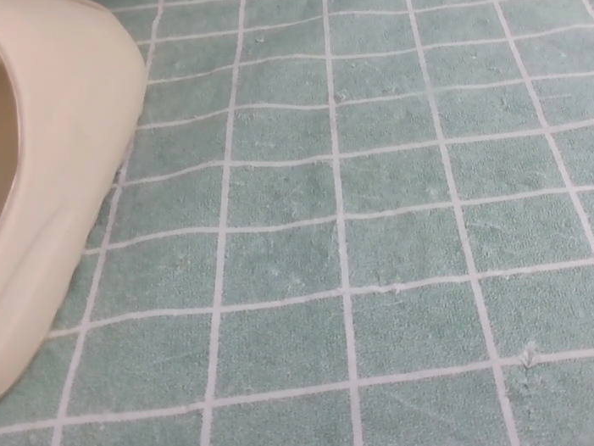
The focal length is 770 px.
Q1. Distance of the surface at (436, 19) from camera < 70 cm? Answer in JSON.
A1. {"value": true}

Q2. Find the distance between the surface at (397, 192) and the surface at (130, 311). Answer in cm. Answer in JSON.
A2. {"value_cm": 11.4}

Q3. Which one is more in the foreground, the surface at (397, 192) or the surface at (559, 264)? Answer in JSON.
A3. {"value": "surface at (559, 264)"}

Q4. Can you measure the surface at (245, 43) to the surface at (24, 2) in cm? Answer in JSON.
A4. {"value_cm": 11.6}

Q5. Can you see whether the surface at (545, 217) or the surface at (245, 43) is farther from the camera? Answer in JSON.
A5. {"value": "surface at (245, 43)"}

Q6. The surface at (130, 311) — depth in cm? Answer in JSON.
A6. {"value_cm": 29.5}

Q7. Depth estimate for the surface at (24, 2), please. Answer in cm. Answer in JSON.
A7. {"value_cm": 34.5}

Q8. Based on this photo, what's the distance between the surface at (559, 264) and the surface at (545, 217) in cm? Answer in JSON.
A8. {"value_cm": 2.5}

